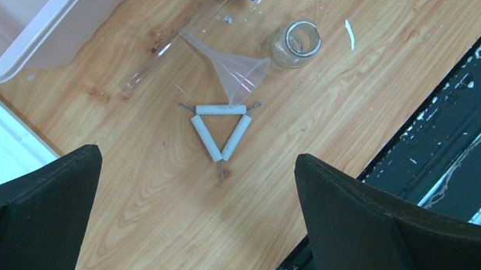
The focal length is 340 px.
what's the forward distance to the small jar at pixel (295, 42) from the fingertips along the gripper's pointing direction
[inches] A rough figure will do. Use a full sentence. The forward distance from the fingertips along the gripper's axis to the small jar at pixel (295, 42) is 7 inches.
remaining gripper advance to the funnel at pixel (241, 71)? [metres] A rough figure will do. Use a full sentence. Depth-wise, along the approach, the funnel at pixel (241, 71) lies in front of the fingers by 0.18 metres.
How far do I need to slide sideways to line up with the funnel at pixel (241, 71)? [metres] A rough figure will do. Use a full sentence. Relative to the jaws, the side-to-side position of the funnel at pixel (241, 71) is 0.04 metres right.
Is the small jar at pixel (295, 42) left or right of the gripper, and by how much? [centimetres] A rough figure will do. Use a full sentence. Relative to the jaws, the side-to-side position of the small jar at pixel (295, 42) is 9 centimetres right.
